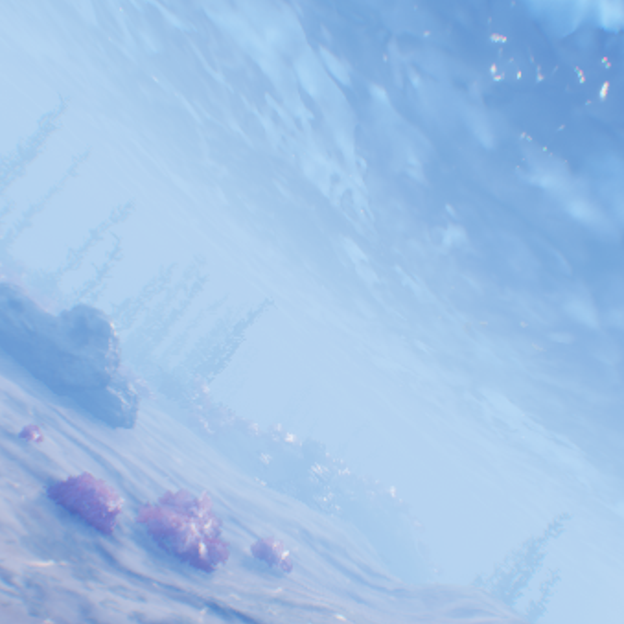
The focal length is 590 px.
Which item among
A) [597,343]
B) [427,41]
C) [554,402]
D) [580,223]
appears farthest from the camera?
[554,402]

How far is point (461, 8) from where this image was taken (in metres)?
14.0

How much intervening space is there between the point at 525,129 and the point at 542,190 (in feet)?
7.00

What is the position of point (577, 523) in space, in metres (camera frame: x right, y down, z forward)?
(22.93, 18.38, 48.63)

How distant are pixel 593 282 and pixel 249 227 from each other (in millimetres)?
29970

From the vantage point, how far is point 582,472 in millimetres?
35534

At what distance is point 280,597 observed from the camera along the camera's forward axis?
9.57m

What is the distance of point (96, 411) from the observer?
1574cm

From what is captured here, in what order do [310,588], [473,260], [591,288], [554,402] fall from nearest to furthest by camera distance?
[310,588]
[591,288]
[473,260]
[554,402]

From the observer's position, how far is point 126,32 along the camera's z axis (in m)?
30.3

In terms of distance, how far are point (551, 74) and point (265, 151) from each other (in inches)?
712

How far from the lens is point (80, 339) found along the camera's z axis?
16.2m

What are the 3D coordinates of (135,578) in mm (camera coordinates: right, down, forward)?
(-2371, 3606, 7593)

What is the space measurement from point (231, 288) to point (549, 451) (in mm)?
51778

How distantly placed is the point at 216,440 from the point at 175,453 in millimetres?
10061

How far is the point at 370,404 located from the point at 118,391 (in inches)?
2468

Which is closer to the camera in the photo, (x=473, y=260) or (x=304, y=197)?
(x=473, y=260)

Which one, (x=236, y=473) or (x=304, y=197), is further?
(x=304, y=197)

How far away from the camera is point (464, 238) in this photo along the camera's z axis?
22.4 metres

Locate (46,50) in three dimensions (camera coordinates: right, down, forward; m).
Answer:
(-18.71, -18.17, 44.56)

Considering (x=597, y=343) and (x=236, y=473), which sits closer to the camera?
(x=597, y=343)

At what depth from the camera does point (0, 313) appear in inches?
596

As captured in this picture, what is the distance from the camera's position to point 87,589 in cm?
652
